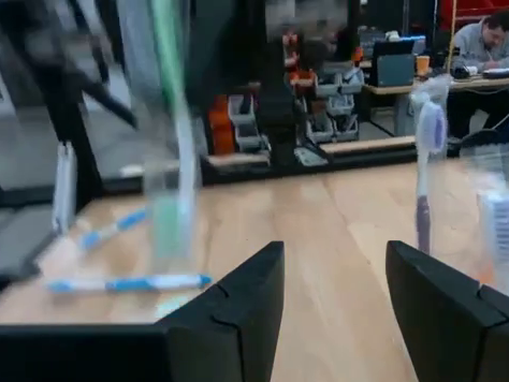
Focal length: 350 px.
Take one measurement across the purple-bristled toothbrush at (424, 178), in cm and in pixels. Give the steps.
Real size ≈ 9.1 cm
Opposite edges: (417, 230), (435, 104)
Size in the image = √((435 - 417)² + (230 - 104)²) = 127 px
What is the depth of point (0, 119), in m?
4.31
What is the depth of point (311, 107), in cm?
236.0
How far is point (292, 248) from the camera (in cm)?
44.0
